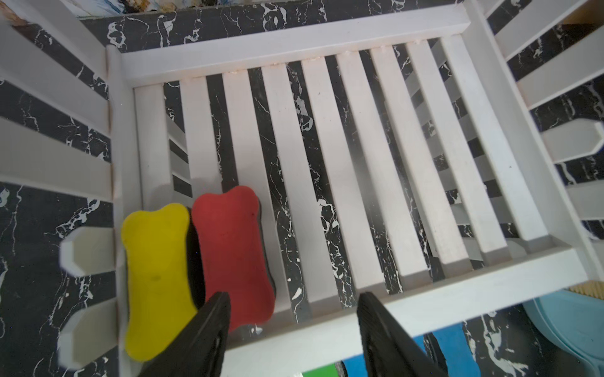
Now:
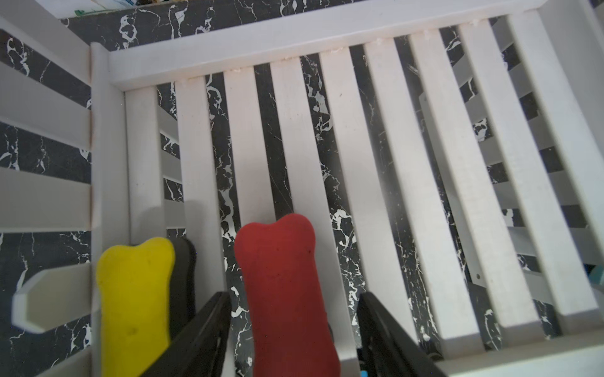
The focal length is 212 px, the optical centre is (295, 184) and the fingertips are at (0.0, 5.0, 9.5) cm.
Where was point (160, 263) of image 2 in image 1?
[177, 223]
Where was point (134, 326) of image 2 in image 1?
[157, 274]
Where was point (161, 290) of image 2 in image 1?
[179, 245]
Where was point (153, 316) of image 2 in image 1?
[173, 265]
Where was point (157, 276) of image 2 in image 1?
[175, 234]
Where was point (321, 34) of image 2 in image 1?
[303, 46]
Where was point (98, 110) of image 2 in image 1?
[115, 101]
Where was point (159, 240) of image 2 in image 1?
[176, 205]
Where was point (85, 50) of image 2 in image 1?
[102, 51]
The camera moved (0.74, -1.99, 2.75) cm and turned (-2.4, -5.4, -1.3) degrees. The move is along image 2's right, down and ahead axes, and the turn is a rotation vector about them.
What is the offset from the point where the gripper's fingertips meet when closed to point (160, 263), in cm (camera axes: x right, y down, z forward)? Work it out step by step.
Same point in image 1: (177, 223)
Lens distortion: small
Corrected for the turn = (177, 223) rotated by (2.4, 5.4, 1.3) degrees = (202, 210)
Shift in y = 210 - 263 = -53 px
Pixels from centre = 210 - 184 = 26 px
Depth = (focal length * move down - pixels from centre * move ahead) / shift = (212 * (-1.99) - 26 * 2.75) / (-53) = (-421.88 - 71.5) / (-53) = -493.38 / (-53) = 9.3 cm
Right of the camera: about -6.0 cm
Down from the camera: about 3.3 cm
From the fingertips = (right, down, depth) - fingertips = (-6.0, 3.3, 9.3) - (0.0, 5.0, 9.5) = (-6.0, -1.7, -0.2) cm
Would closing now pinch that exact spot? no
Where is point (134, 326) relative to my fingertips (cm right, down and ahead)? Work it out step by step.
Same point in image 1: (157, 274)
Lens distortion: small
Corrected for the turn = (157, 274) rotated by (2.4, 5.4, 1.3) degrees = (184, 257)
Shift in y = 257 - 326 = -69 px
Pixels from centre = 257 - 184 = 73 px
Depth = (focal length * move down - pixels from centre * move ahead) / shift = (212 * (-1.99) - 73 * 2.75) / (-69) = (-421.88 - 200.75) / (-69) = -622.63 / (-69) = 9.0 cm
Right of the camera: about -6.9 cm
Down from the camera: about 5.7 cm
From the fingertips = (right, down, depth) - fingertips = (-6.9, 5.7, 9.0) - (0.0, 5.0, 9.5) = (-6.9, 0.7, -0.5) cm
Would closing now pinch that exact spot? no
